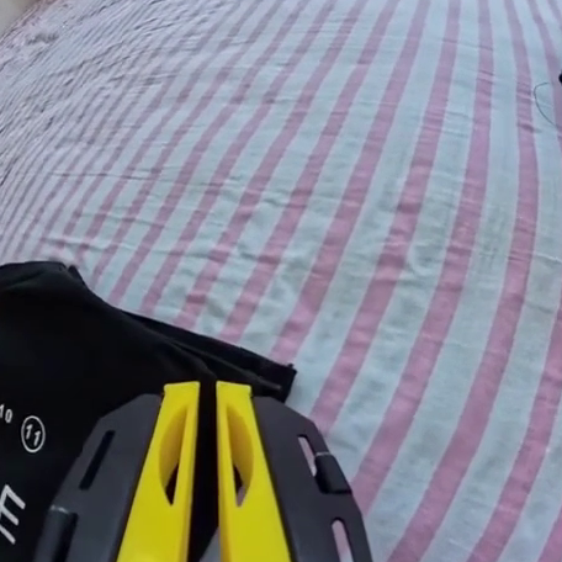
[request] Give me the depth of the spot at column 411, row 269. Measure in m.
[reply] 0.297 meters
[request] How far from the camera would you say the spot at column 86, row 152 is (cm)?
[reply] 54.3 centimeters
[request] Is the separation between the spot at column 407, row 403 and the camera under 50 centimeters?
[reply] Yep
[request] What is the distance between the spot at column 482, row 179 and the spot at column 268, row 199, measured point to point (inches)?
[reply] 8.6 inches
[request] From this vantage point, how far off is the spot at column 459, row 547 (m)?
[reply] 0.184 meters
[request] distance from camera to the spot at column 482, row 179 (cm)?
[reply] 32.3 centimeters
